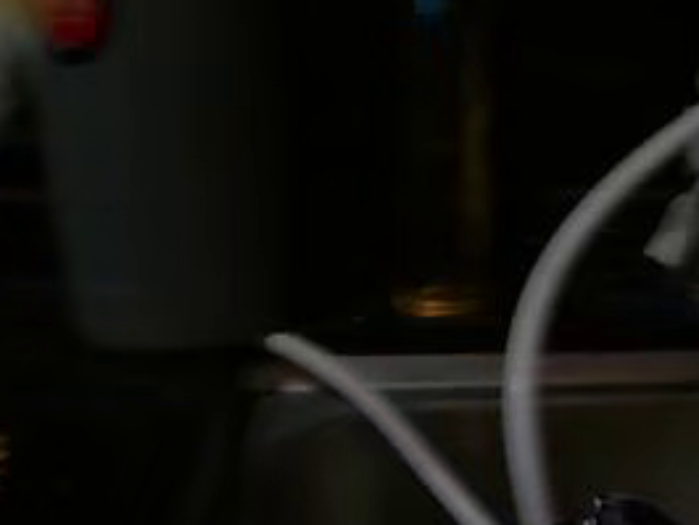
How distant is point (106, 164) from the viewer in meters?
0.51

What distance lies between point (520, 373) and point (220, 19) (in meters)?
0.21

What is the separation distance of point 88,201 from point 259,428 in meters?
0.13

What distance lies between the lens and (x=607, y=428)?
54.7 centimetres

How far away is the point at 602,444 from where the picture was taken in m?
0.55

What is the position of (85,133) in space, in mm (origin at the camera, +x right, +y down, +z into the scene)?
(-114, -55, 506)

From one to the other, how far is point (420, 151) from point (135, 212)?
0.15 m

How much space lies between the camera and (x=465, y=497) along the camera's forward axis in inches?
20.65

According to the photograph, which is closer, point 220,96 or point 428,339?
point 220,96

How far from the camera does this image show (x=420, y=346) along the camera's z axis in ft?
1.87

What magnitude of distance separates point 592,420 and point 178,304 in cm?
21.5

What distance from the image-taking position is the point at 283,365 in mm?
563

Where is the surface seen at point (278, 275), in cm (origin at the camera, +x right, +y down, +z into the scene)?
(-3.5, 0.7, 55.5)

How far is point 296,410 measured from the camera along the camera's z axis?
534 millimetres

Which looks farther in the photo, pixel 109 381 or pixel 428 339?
pixel 428 339

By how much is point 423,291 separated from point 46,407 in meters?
0.21

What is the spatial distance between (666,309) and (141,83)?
30.5cm

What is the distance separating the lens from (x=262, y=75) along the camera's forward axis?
514 mm

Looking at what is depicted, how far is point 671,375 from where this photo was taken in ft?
1.81

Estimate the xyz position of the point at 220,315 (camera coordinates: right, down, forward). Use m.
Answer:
(-0.061, 0.026, 0.536)
